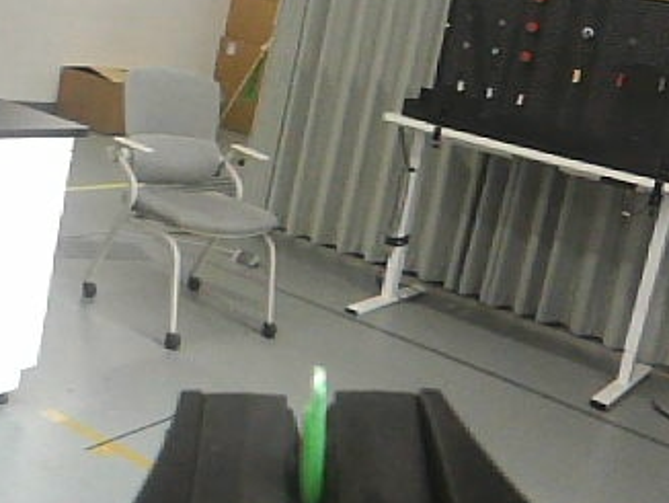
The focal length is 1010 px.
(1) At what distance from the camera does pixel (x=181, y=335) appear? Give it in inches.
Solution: 134.9 in
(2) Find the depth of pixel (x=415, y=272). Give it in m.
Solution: 4.701 m
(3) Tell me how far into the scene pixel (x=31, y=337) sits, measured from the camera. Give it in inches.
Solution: 106.5 in
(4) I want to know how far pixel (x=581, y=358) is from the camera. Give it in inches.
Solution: 162.5 in
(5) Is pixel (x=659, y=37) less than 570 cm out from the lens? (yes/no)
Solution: Yes
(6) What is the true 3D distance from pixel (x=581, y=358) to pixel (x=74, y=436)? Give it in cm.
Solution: 226.0 cm
